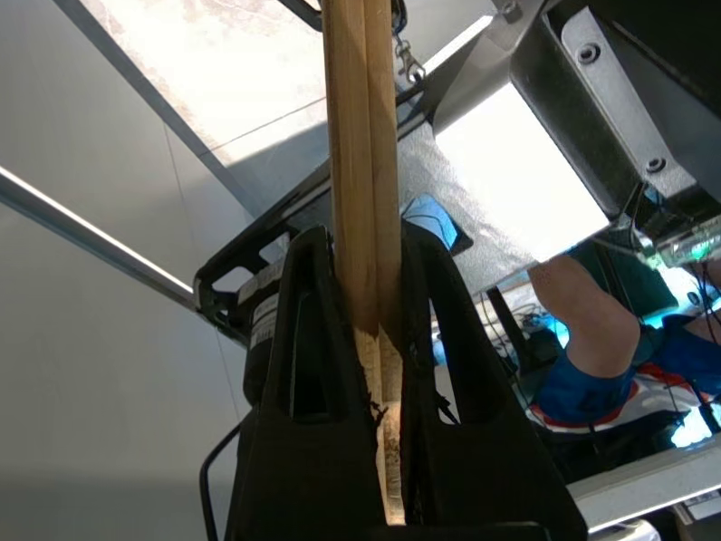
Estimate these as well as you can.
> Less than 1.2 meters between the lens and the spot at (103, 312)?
Yes.
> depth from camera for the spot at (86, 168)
About 60.7 centimeters.
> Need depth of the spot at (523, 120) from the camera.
About 31.8 centimeters.
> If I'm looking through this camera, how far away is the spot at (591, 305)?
About 115.7 centimeters.
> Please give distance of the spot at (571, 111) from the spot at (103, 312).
About 41.4 centimeters.
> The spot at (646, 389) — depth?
About 137.2 centimeters.
